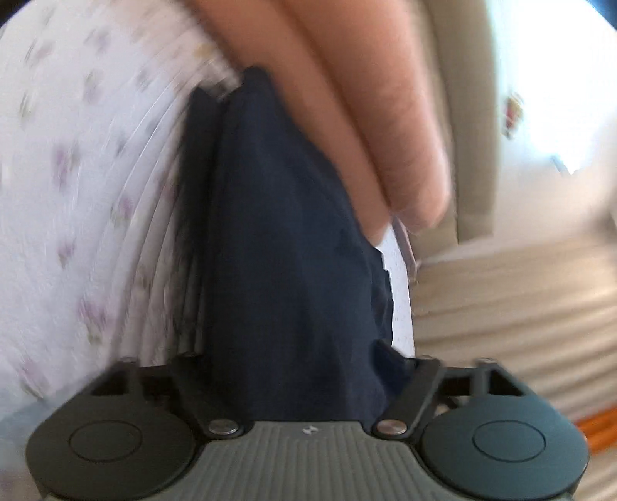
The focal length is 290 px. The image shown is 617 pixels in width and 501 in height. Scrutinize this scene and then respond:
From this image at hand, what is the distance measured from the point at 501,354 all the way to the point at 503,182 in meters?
1.053

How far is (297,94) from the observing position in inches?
9.66

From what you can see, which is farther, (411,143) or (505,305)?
(505,305)

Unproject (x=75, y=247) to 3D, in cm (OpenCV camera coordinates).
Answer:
(-10.2, -0.9, 9.7)

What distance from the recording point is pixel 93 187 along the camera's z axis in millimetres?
106

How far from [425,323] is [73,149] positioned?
199.6cm

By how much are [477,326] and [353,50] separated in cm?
187.0

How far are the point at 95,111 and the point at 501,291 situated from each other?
6.987 ft

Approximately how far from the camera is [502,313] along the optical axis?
5.052 ft

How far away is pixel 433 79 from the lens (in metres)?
0.694

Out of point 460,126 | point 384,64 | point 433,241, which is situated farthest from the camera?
point 433,241

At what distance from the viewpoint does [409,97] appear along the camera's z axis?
10.17 inches

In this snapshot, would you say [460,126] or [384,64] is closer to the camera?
[384,64]

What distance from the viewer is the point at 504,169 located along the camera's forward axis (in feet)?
3.724

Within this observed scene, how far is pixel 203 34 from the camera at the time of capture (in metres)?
0.188

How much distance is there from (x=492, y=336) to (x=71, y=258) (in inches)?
78.49

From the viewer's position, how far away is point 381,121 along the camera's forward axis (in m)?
0.278

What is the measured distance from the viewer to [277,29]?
0.192 m

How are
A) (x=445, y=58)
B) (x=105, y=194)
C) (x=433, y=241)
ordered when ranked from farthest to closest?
(x=433, y=241) → (x=445, y=58) → (x=105, y=194)

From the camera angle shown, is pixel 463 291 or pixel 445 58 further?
pixel 463 291

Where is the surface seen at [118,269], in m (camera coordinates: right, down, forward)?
(-0.090, 0.000, 0.117)

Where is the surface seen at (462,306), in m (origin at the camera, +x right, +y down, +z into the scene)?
(1.092, 0.262, 1.708)

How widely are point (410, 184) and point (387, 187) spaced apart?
3.3 cm
